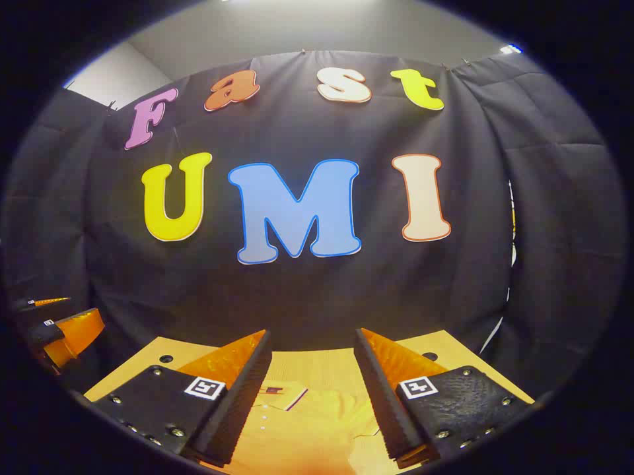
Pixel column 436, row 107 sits 58 centimeters from the camera.
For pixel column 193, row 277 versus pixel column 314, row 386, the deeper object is pixel column 193, row 277.
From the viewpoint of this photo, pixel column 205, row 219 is 59 centimeters away.
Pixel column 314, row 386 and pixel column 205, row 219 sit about 62 centimeters from each other.
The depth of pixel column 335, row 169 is 59 centimeters.
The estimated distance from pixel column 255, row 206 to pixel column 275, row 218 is 7 centimeters.
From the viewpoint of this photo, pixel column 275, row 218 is 59 centimeters away.
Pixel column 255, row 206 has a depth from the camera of 59 centimeters.
